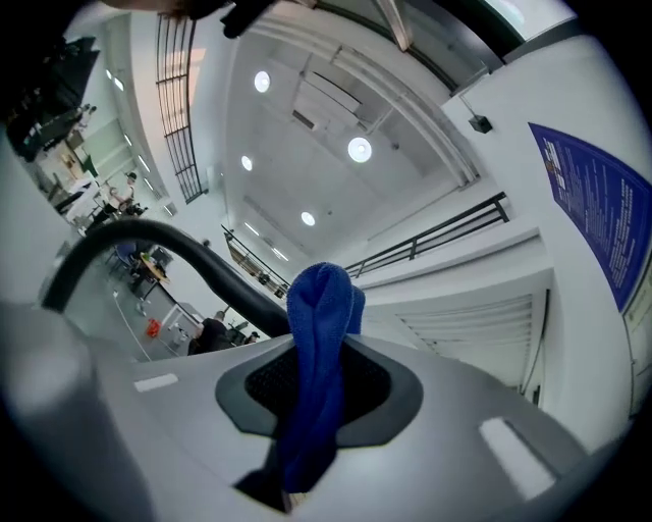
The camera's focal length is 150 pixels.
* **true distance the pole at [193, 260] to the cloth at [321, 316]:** 0.11 m
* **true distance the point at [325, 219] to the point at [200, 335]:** 4.48 m
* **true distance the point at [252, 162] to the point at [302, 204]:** 2.29 m
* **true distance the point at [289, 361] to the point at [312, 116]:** 4.05 m
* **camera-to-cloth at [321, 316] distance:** 0.08 m
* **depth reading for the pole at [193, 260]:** 0.10 m
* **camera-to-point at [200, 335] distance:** 1.81 m
